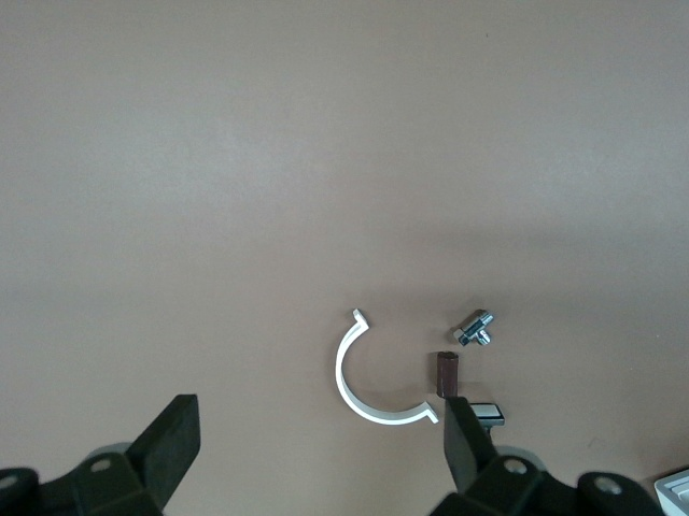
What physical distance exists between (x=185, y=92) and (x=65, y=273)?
12.15 inches

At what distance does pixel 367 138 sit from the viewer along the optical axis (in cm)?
55.9

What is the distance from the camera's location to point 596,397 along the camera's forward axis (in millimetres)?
613

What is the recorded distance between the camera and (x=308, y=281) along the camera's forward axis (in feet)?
1.934

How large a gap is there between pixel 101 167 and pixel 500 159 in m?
0.543

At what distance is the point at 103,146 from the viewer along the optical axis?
0.563 m

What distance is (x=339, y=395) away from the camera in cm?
61.5

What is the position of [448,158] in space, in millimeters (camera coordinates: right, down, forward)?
(136, -141, 562)

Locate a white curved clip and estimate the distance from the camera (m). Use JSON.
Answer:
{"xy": [384, 416], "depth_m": 0.605}

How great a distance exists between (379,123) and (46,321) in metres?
0.554

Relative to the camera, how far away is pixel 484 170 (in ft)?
1.852

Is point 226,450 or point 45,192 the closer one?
point 45,192

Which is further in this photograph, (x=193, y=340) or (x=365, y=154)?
(x=193, y=340)

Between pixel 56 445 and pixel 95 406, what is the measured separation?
9.1 cm

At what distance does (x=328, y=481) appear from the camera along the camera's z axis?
637mm

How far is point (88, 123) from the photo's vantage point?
22.00 inches

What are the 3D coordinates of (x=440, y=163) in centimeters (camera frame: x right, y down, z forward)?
(12.6, -13.4, 56.3)
